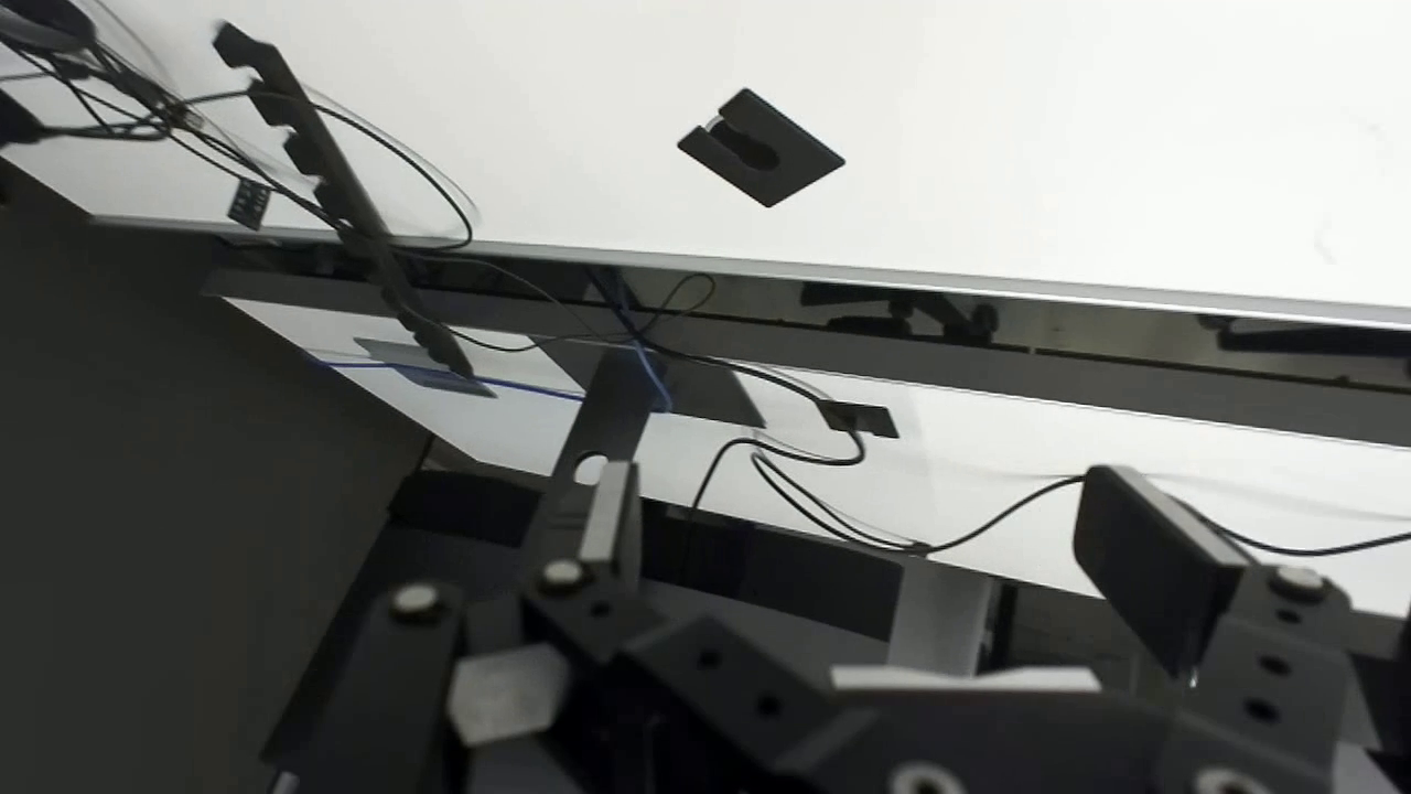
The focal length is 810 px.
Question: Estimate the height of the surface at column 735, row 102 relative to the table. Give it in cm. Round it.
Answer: 0

